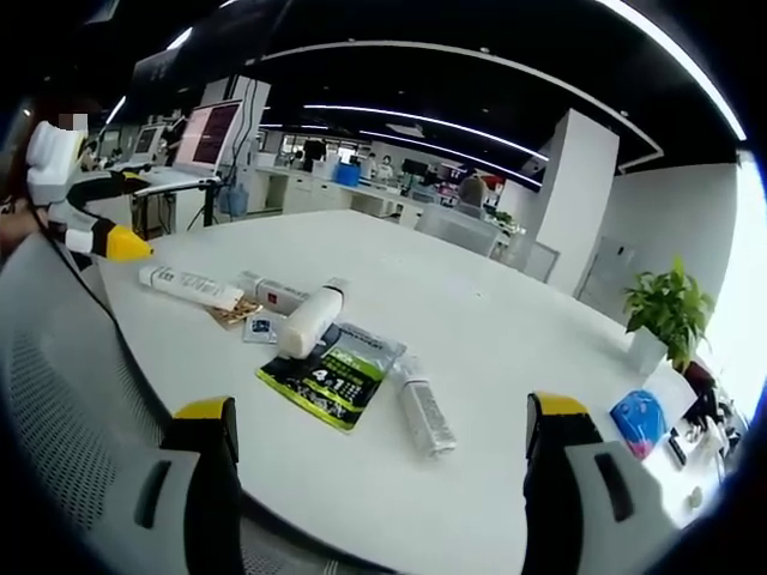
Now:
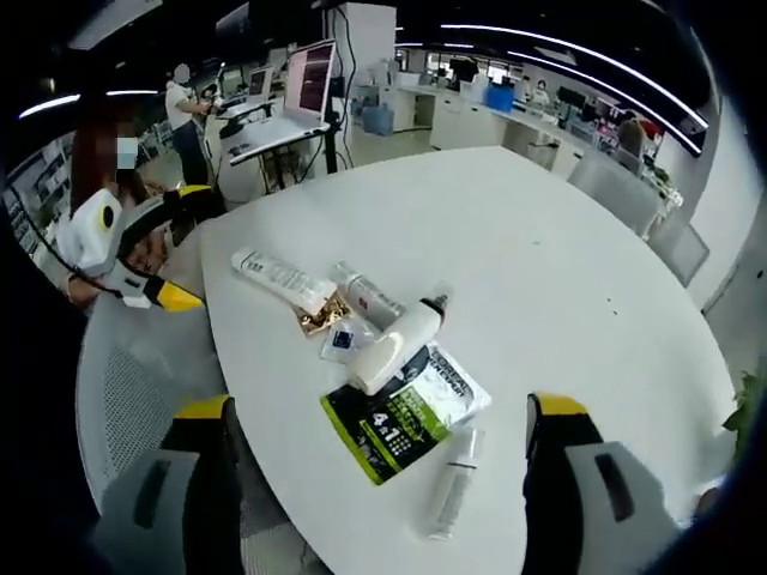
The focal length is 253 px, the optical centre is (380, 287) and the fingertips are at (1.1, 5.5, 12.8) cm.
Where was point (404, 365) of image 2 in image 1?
[322, 336]
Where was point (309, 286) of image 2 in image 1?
[221, 290]
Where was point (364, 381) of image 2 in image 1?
[301, 338]
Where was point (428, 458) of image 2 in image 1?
[380, 395]
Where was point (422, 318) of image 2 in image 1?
[326, 299]
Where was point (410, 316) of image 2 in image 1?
[315, 300]
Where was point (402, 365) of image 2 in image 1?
[320, 336]
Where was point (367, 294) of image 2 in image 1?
[274, 289]
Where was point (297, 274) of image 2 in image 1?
[208, 282]
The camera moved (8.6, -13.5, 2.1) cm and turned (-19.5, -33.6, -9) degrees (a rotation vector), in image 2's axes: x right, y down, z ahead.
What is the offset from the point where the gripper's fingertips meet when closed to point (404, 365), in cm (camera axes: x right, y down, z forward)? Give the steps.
In image 1: (322, 336)
Lens distortion: small
Without the rotation = (322, 336) rotated by (19.5, 33.6, 9) degrees = (476, 249)
Parallax in y = 249 - 365 = -116 px
Pixels from centre = 249 - 287 = -38 px
Depth = (focal length * move down - pixels from centre * move ahead) / parallax = (253 * (-13.5) - (-38) * 2.1) / (-116) = (-3415.5 - (-79.8)) / (-116) = -3335.7 / (-116) = 28.8 cm
Right of the camera: about 2.7 cm
Down from the camera: about 9.3 cm
Offset = (right, down, depth) - fingertips = (2.7, 9.3, 28.8) - (1.1, 5.5, 12.8) = (1.6, 3.8, 16.0) cm
Between the fingers? no
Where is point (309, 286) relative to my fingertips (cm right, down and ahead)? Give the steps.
In image 1: (221, 290)
Lens distortion: noticeable, but triangulation still works here
Without the rotation = (221, 290) rotated by (19.5, 33.6, 9) degrees = (391, 193)
Parallax in y = 193 - 286 = -93 px
Pixels from centre = 193 - 287 = -94 px
Depth = (focal length * move down - pixels from centre * move ahead) / parallax = (253 * (-13.5) - (-94) * 2.1) / (-93) = (-3415.5 - (-197.4)) / (-93) = -3218.1 / (-93) = 34.6 cm
Right of the camera: about -10.0 cm
Down from the camera: about 0.0 cm
Offset = (right, down, depth) - fingertips = (-10.0, 0.0, 34.6) - (1.1, 5.5, 12.8) = (-11.1, -5.5, 21.8) cm
Between the fingers? no
